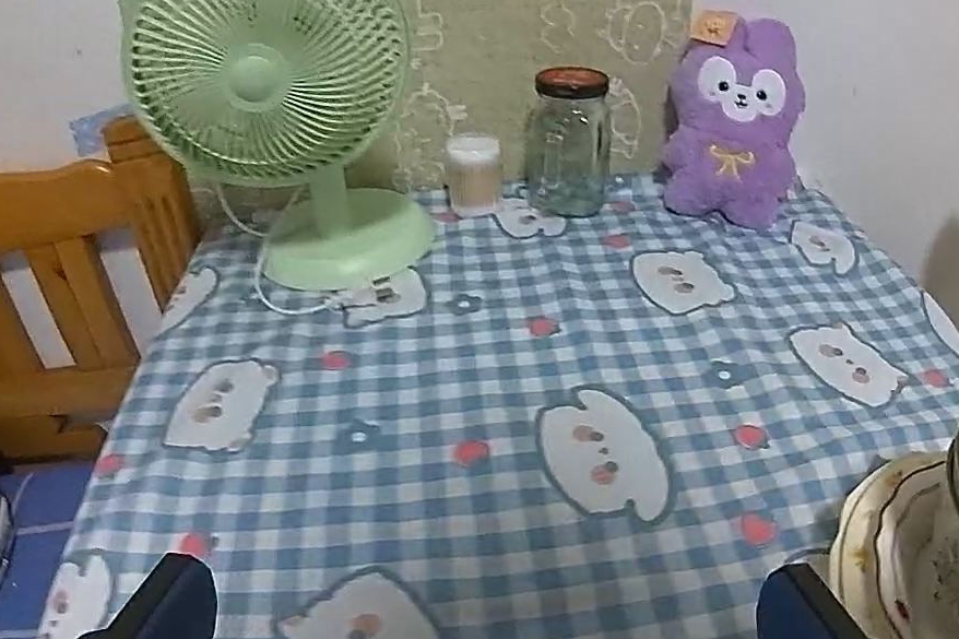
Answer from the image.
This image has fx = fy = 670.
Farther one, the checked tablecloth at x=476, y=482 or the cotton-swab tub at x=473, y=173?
The cotton-swab tub

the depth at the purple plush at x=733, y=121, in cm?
About 59.3 centimetres

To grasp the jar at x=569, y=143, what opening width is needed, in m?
About 0.081 metres

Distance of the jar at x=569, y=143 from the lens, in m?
About 0.603 metres

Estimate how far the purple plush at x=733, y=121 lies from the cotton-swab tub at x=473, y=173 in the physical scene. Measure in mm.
About 262 millimetres

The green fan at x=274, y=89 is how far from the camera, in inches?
About 16.5 inches

